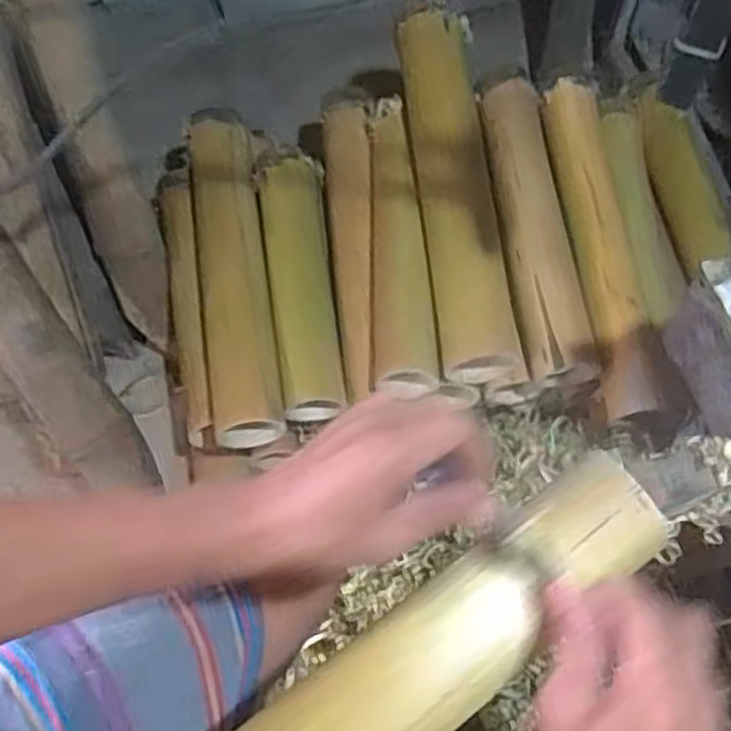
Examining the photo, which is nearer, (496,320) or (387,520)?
(387,520)

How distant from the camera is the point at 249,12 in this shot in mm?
1209

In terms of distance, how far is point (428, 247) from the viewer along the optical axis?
0.874 m

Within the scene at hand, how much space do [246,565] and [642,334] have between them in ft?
1.830

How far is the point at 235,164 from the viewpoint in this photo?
39.68 inches

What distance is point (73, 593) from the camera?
0.399 meters

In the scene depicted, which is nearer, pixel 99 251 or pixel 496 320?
pixel 496 320

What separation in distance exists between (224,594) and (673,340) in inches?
15.01

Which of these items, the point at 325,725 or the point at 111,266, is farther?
the point at 111,266

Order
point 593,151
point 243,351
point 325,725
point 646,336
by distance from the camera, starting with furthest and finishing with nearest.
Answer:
point 243,351 → point 593,151 → point 646,336 → point 325,725

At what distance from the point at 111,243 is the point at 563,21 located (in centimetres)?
71.8

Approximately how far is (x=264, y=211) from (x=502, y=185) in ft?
0.930

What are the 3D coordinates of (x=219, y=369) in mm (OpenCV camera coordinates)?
(-174, 7, 1005)

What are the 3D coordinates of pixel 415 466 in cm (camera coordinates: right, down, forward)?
(2.6, 5.2, 40.0)

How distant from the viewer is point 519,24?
1.363 m

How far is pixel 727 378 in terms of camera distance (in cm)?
53.0

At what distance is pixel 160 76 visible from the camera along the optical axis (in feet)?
4.014

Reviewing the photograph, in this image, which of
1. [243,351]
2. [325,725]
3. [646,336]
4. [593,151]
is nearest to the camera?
[325,725]

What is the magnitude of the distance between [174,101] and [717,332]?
3.091 ft

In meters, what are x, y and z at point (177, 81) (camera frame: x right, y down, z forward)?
(-0.266, -0.409, 1.235)

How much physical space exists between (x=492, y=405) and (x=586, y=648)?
1.755 ft

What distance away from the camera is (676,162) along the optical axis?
101.3 cm

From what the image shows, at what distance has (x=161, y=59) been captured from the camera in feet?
3.987
